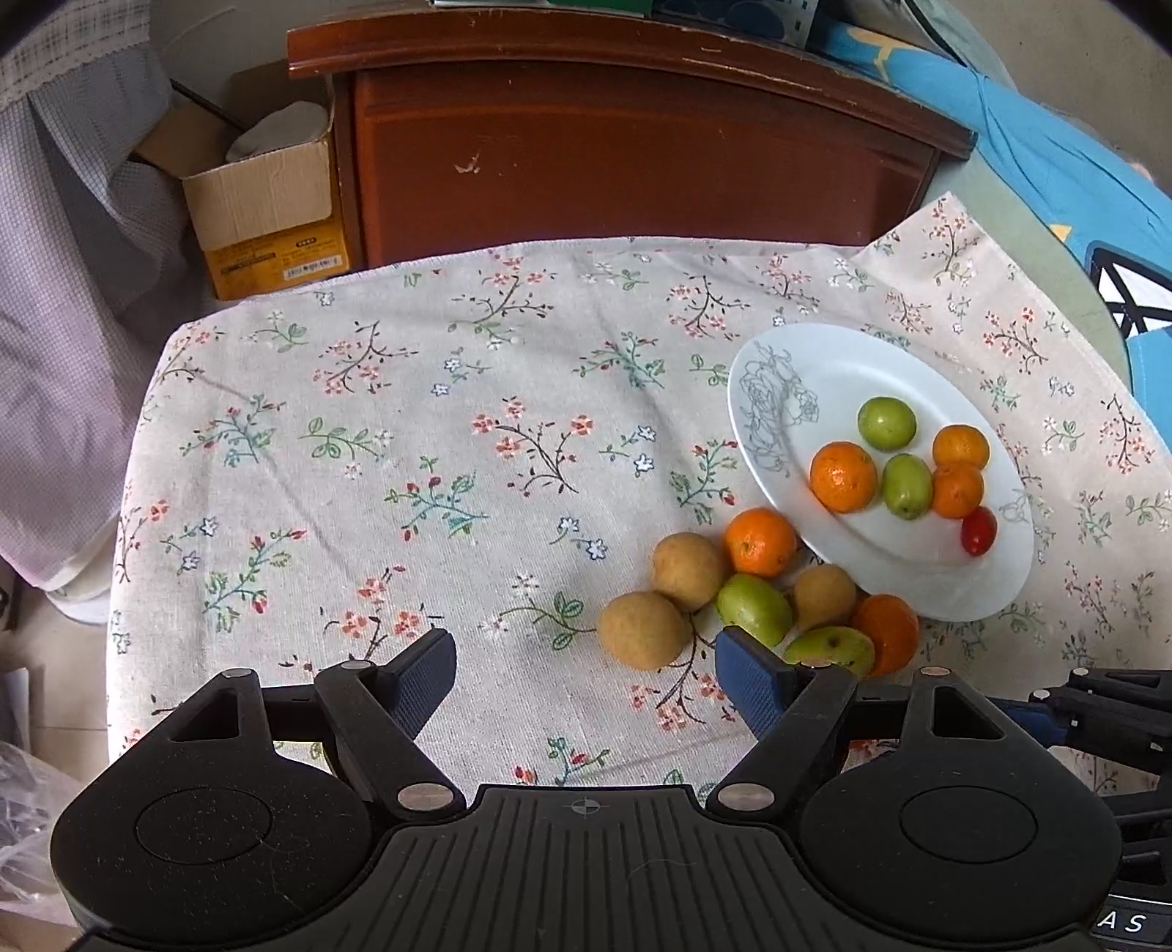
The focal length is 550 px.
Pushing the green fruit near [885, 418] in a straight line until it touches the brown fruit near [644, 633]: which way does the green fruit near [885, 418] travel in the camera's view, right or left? left
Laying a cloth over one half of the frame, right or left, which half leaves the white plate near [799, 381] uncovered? left
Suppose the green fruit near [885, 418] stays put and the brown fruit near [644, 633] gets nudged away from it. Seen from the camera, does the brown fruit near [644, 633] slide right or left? left
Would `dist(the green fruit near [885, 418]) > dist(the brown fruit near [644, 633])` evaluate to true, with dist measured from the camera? yes
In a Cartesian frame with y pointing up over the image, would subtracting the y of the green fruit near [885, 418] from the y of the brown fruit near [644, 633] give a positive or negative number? negative
